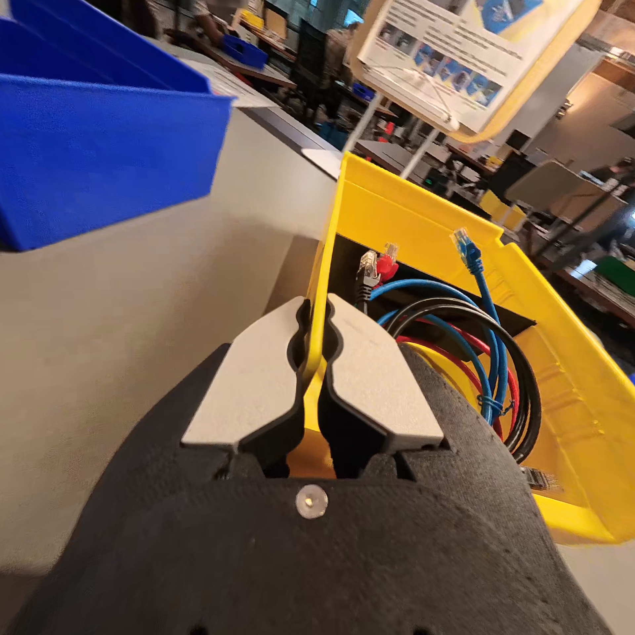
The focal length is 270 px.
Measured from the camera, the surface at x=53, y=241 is 19.4 cm away.
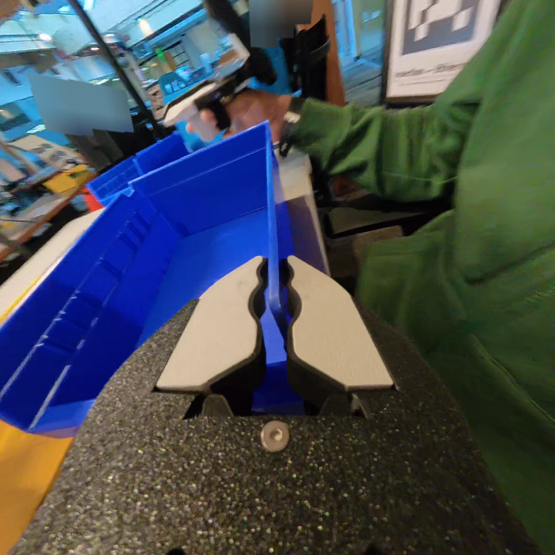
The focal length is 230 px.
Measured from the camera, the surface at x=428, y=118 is 33.5 cm away.
